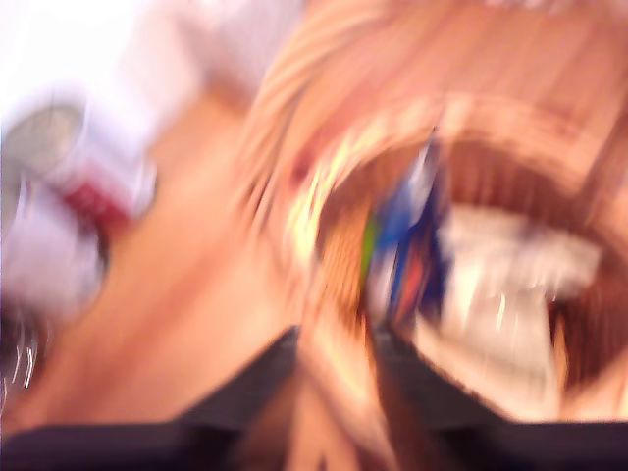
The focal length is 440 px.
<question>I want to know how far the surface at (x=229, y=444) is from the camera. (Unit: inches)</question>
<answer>I'd estimate 2.8 in.</answer>
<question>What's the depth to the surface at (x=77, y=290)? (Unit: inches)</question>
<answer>It's roughly 16.7 in from the lens.</answer>
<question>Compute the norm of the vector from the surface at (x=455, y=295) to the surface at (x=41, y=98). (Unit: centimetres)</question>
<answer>Roughly 43.8 cm in a straight line.</answer>
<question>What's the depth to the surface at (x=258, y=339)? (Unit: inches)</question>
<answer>14.7 in or so.</answer>
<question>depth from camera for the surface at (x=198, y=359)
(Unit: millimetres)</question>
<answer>Looks like 379 mm.</answer>
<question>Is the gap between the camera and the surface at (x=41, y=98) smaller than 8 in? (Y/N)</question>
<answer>N</answer>
